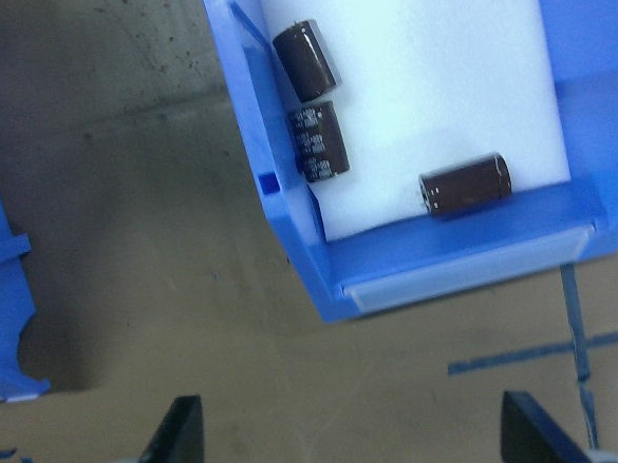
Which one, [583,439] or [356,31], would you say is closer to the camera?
[356,31]

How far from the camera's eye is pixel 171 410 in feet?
0.44

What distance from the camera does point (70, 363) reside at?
39.5 centimetres

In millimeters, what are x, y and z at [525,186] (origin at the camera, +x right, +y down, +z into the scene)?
(146, -31, 327)

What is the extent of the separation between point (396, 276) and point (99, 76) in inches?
9.81

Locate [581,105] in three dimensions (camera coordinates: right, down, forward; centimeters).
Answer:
(16.3, -7.5, 28.9)

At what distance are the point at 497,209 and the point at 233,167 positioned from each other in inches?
7.20

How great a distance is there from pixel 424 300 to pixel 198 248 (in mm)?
172

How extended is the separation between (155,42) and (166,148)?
0.237 ft

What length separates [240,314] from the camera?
0.38m

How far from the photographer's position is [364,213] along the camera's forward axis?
0.34 m

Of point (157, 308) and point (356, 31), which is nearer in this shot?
point (356, 31)

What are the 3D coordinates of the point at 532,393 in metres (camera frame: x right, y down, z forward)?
(0.169, 0.123, 0.367)

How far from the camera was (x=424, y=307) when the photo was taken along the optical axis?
360 millimetres

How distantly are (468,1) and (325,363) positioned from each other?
0.897 ft

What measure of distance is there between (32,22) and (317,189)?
232 millimetres

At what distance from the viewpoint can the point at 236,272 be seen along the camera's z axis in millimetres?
368

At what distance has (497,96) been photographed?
31.7cm

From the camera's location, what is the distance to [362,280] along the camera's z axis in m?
0.29

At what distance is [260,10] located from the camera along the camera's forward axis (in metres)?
0.30
